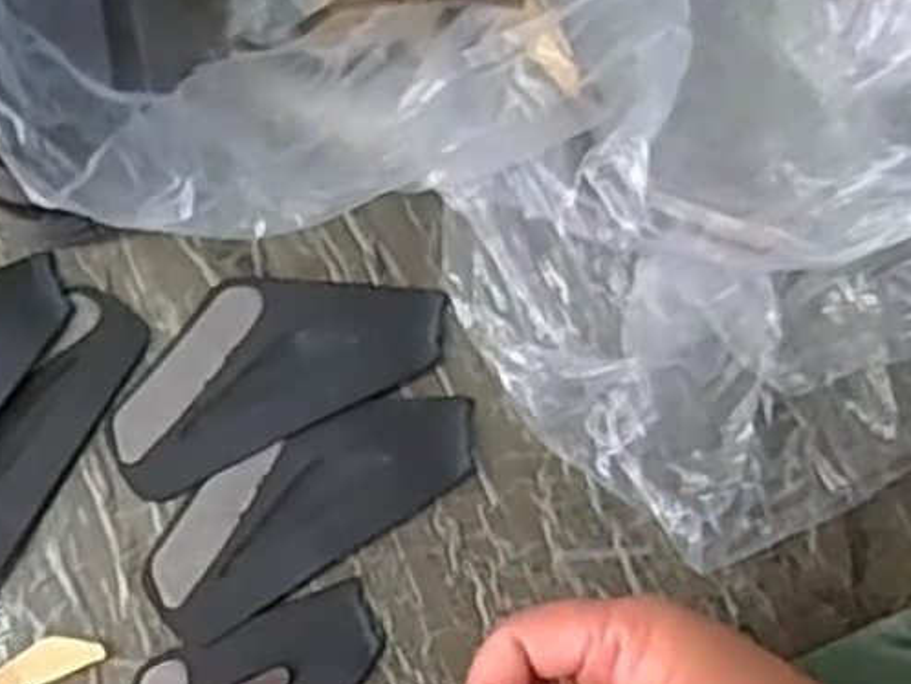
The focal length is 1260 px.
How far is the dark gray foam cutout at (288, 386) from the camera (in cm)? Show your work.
Opposite edges: (113, 455), (439, 295)
True span: about 14.5 cm
Apparent span = sqrt((439 - 113)^2 + (455 - 295)^2) = 363 px
Depth = focal length * true span / apparent span = 1260 * 14.5 / 363 = 50.3 cm
